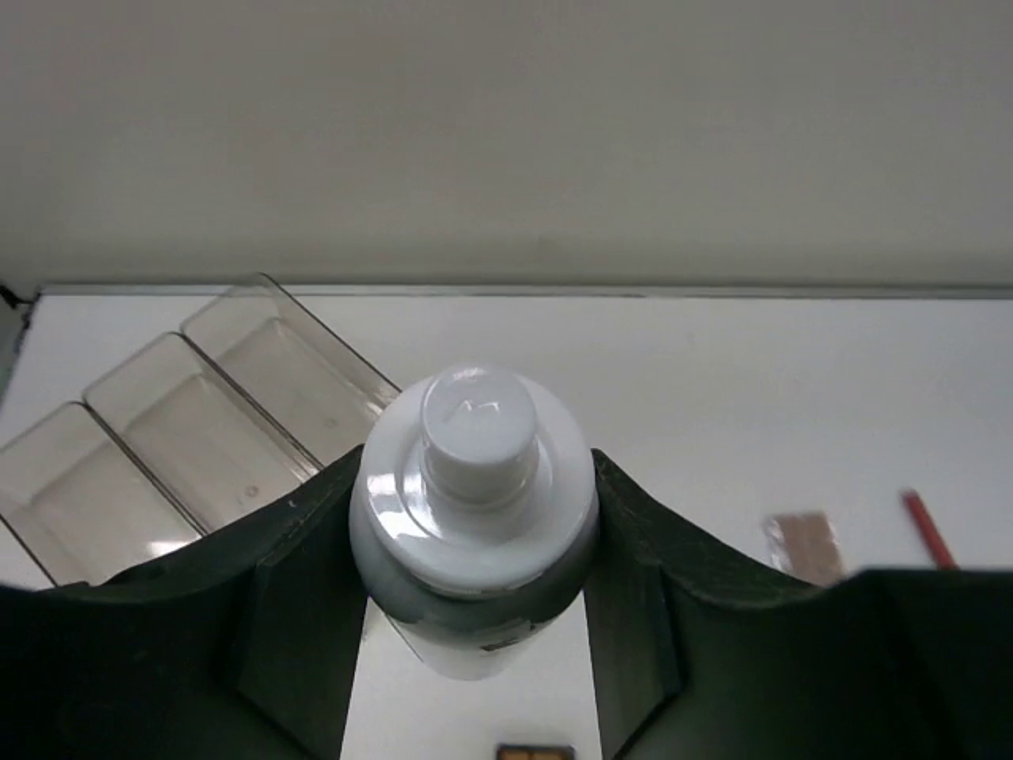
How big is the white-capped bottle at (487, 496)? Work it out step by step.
Physical span ≈ 5.0 cm
Opposite edges: (377, 601), (572, 417)
Span in the image = √((572 − 377)² + (601 − 417)²) = 268 px
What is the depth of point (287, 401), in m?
0.50
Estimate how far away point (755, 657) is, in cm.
5.1
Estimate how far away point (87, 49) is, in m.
0.38
